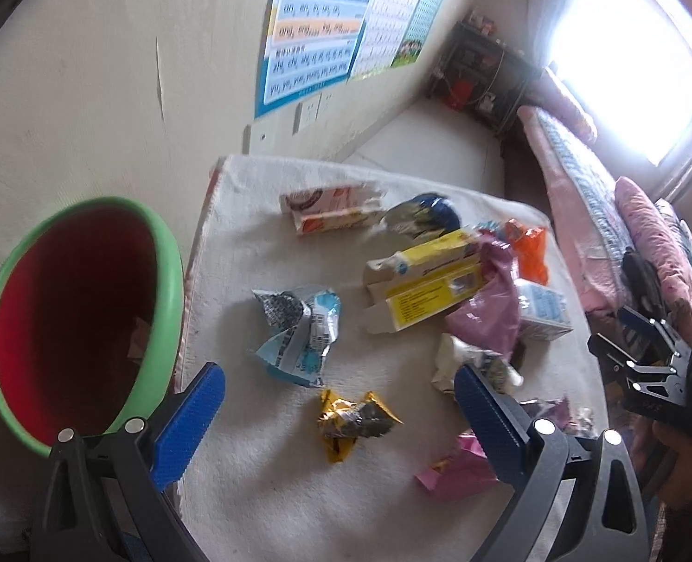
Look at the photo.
> How far away from the viewer does the crumpled gold wrapper sit (m)?
0.147m
> Identify the one closer to the camera: the spot at pixel (473, 333) or the spot at pixel (401, 116).
the spot at pixel (473, 333)
> How far into the scene is the table near (256, 500), counting from the camera (m)?
0.146m
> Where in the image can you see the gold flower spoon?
The camera can't see the gold flower spoon from here.
> The purple bag near (489, 313) is how far from the camera (m)?
0.226m
